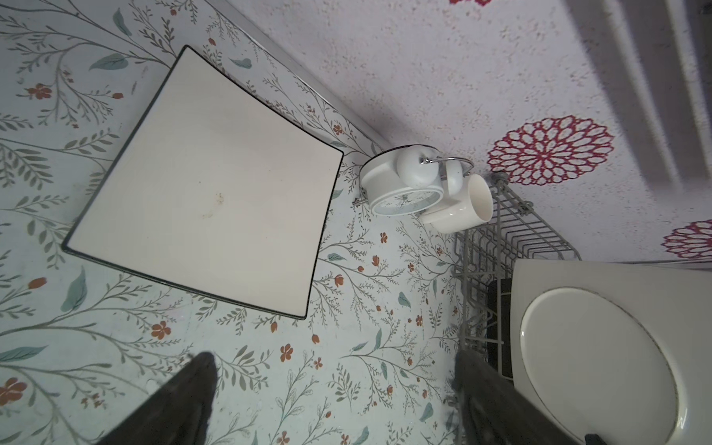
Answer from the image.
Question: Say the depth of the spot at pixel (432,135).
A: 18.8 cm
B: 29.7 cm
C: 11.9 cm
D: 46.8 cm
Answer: D

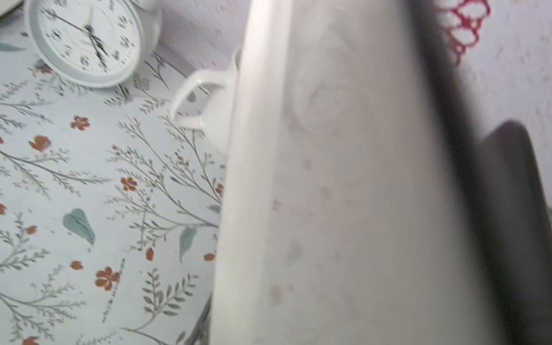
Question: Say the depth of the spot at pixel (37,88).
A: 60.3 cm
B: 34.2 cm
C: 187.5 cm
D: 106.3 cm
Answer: B

